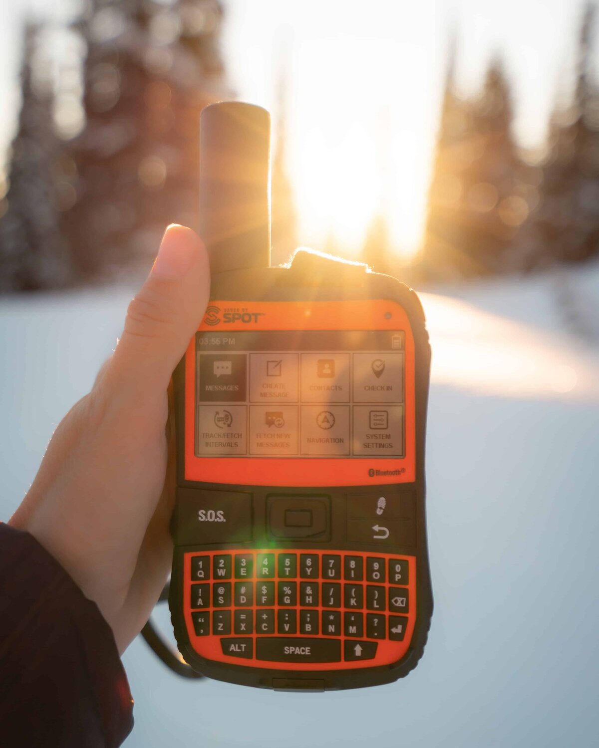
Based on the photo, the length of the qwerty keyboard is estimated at 0.064m.
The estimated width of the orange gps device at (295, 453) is 0.071m.
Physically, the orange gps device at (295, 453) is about 0.167m in length.
